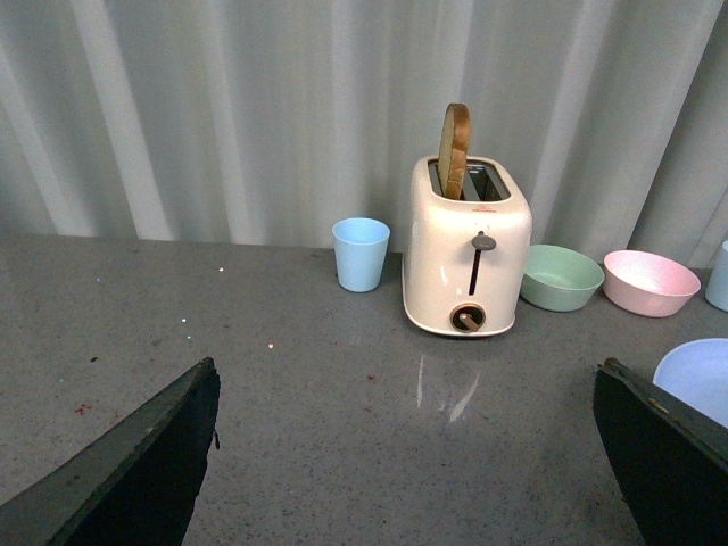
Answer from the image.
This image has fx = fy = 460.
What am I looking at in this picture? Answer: A cream toaster with a slice of bread sticking out of it stands on a dark, speckled surface among pastel cups and bowls, with a grey curtain behind and dark gripper fingers in front.
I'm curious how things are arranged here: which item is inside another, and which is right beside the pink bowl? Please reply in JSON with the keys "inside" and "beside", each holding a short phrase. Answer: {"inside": "the slice of bread is in the toaster", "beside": "the green bowl is next to the pink bowl"}
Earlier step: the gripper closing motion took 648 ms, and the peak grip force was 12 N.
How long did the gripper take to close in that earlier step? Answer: 648 ms
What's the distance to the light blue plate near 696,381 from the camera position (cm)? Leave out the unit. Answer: 44.6
